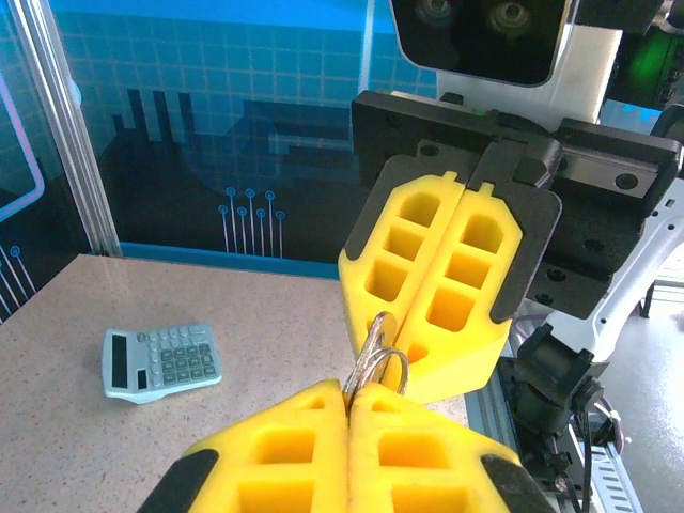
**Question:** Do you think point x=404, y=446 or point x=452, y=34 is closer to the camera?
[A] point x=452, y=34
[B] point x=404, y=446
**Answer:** [B]

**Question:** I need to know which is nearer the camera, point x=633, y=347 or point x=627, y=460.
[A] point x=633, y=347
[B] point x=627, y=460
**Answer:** [B]

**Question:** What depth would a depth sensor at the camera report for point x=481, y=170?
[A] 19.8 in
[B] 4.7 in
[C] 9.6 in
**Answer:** [B]

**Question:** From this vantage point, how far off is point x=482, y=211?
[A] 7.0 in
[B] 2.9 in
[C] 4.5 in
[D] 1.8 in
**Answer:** [C]

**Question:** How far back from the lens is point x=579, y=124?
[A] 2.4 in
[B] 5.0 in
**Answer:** [B]

